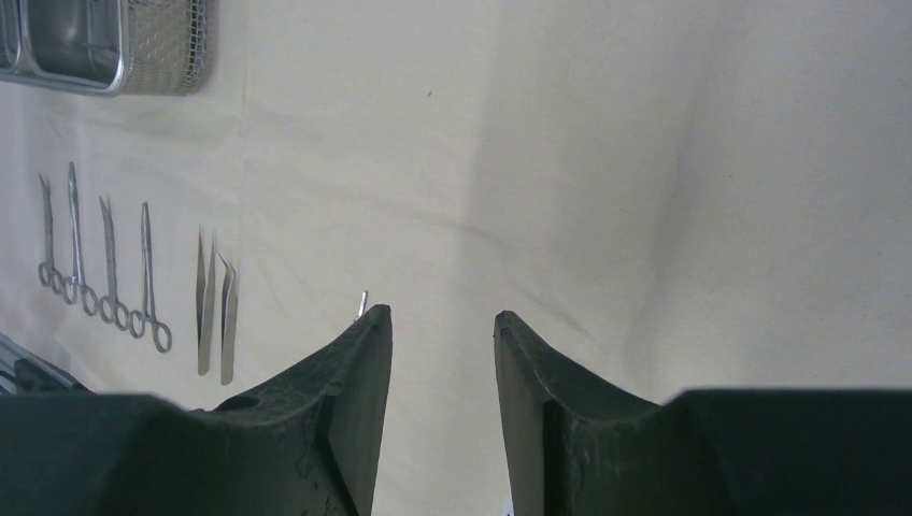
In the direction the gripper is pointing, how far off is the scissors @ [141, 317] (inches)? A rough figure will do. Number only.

7

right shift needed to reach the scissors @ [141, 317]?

nope

